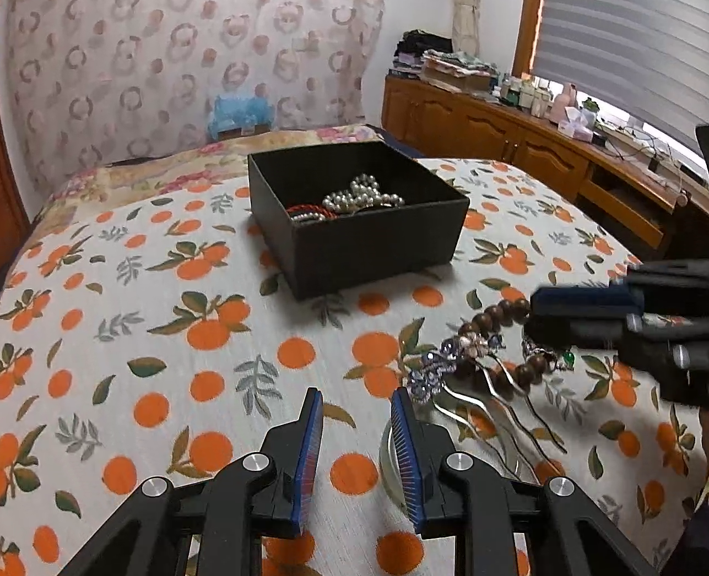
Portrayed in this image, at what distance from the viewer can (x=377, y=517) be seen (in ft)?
0.397

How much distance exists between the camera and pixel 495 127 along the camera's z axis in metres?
1.397

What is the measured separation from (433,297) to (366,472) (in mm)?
129

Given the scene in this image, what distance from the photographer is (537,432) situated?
0.155 metres

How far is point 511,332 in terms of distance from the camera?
21.0cm

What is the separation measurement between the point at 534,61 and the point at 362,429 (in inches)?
86.89

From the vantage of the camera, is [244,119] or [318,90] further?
[318,90]

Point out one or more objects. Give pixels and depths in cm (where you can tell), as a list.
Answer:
- purple-flowered silver hairpin (421, 384): 16.3 cm
- wooden cabinet (524, 143): 128.0 cm
- red bracelet (310, 209)
- brown bead bracelet (497, 319)
- clear bangle (387, 462)
- black open box (375, 239): 20.7 cm

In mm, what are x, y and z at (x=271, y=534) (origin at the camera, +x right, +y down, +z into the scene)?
(-20, 58, 63)

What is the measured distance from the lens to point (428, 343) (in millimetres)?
198

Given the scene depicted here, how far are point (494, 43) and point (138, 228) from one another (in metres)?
2.242

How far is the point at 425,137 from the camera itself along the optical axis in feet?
6.161

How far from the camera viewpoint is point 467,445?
149 mm

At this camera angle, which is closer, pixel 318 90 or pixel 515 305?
pixel 515 305

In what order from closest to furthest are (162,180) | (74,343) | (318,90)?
1. (74,343)
2. (162,180)
3. (318,90)

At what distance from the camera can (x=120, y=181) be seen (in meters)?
1.005

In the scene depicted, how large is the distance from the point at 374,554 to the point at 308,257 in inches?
6.14

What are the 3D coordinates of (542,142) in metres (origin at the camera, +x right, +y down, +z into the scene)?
(0.800, -0.639, 1.199)
